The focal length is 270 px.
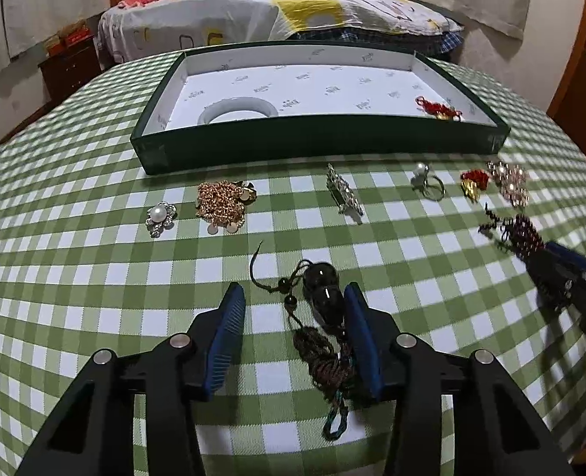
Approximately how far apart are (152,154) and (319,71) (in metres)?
0.237

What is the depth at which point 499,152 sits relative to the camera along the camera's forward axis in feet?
0.707

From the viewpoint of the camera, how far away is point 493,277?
0.134 metres

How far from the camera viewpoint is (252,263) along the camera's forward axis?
0.140m

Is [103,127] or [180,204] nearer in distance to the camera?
[180,204]

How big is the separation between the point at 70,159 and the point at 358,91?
314 millimetres

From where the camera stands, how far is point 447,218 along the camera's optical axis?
161 mm

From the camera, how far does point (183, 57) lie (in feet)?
0.853

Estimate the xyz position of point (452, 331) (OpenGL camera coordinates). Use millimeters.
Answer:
(83, -50, -117)

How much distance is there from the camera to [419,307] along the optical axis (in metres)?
0.126

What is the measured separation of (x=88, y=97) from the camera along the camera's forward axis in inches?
12.02

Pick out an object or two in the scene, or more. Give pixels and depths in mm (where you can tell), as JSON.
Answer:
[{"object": "pearl brooch", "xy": [160, 216], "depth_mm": 149}, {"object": "gold chain", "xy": [223, 200]}, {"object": "ring", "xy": [428, 183]}, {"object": "red charm", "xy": [437, 106], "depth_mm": 234}, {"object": "bed", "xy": [277, 15], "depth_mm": 406}, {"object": "red-gold charm", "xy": [471, 186], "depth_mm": 174}]

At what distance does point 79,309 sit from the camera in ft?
0.379

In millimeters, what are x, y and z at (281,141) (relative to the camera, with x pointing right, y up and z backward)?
(-8, 64, -172)

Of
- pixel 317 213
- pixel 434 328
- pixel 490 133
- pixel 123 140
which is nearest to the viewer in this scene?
pixel 434 328

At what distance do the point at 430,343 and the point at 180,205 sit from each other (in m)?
0.165

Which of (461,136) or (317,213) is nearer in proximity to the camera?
(317,213)

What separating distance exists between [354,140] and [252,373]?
6.33 inches
